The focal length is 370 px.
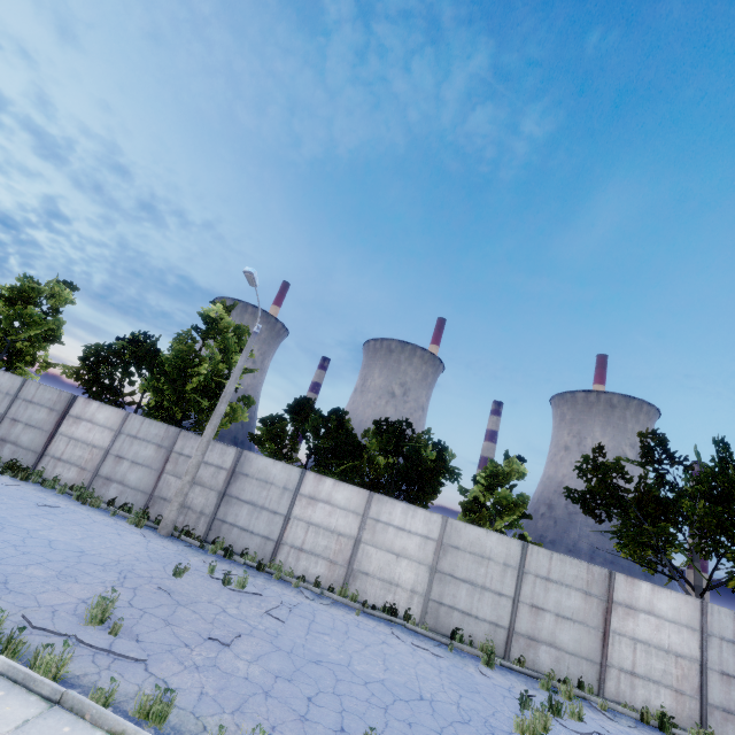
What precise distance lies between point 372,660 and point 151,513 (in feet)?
35.6

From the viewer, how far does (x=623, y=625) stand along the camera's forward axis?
12.2 m

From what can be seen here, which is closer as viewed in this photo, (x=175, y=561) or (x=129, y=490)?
(x=175, y=561)

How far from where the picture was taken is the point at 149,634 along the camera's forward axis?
677 centimetres

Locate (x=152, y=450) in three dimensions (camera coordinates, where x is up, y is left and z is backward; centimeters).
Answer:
(-361, 933, -1592)

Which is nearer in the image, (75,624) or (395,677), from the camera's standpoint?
(75,624)

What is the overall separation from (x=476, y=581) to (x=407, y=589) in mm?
2455

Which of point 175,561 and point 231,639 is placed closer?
point 231,639

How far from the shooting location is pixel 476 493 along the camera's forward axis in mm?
19531

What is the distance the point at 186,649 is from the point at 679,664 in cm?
1483

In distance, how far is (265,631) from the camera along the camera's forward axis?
8484 mm

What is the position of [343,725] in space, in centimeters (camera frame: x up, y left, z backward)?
(-586, 39, -602)

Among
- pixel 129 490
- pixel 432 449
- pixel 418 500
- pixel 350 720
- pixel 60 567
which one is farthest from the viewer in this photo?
pixel 432 449

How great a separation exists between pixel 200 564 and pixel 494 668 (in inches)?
374

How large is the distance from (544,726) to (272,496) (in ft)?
34.7

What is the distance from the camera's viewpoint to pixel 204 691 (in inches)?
225

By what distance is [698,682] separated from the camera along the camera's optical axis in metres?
11.5

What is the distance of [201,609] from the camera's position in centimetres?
851

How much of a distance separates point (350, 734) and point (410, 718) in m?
1.65

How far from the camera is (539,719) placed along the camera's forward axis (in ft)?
25.5

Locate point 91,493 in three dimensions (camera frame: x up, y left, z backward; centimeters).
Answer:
(-530, 1164, -1549)

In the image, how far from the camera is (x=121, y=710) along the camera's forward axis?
15.8ft

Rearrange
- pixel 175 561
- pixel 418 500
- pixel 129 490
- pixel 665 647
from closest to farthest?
1. pixel 175 561
2. pixel 665 647
3. pixel 129 490
4. pixel 418 500
